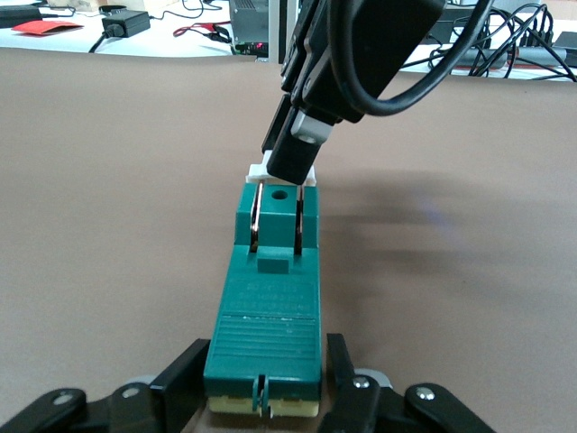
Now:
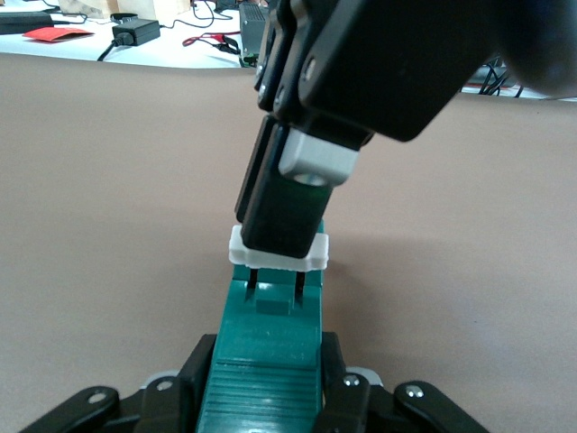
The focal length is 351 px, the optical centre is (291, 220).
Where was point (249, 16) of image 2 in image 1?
[239, 5]
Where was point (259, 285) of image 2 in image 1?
[260, 248]
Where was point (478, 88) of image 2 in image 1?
[467, 70]
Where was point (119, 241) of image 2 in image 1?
[121, 219]
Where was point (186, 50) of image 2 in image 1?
[177, 40]
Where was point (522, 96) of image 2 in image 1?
[510, 77]
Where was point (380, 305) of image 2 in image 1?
[373, 269]
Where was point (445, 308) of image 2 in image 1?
[434, 271]
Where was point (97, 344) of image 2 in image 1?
[105, 310]
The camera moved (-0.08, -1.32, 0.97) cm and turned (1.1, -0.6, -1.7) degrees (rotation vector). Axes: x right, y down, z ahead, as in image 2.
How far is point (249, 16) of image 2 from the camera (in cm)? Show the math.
Match in image 1: (239, 5)
Lens distortion: small
With the camera's turn undone = (239, 5) rotated by (-1.1, 0.6, 1.7) degrees = (250, 13)
Shift in y = 13 - 16 = -3 px, too small to triangulate
Depth by eye ~ 61.7 cm
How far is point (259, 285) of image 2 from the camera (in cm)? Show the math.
Match in image 1: (260, 248)
Lens distortion: small
With the camera's turn undone = (260, 248) rotated by (-1.1, 0.6, 1.7) degrees = (263, 254)
Shift in y = 254 - 285 = -31 px
Pixels from centre = 254 - 220 = 34 px
Depth = (focal length * move down - pixels from centre * move ahead) / shift = (351 * (-1.32) - 34 * 0.97) / (-31) = (-463.32 - 32.98) / (-31) = -496.3 / (-31) = 16.0 cm
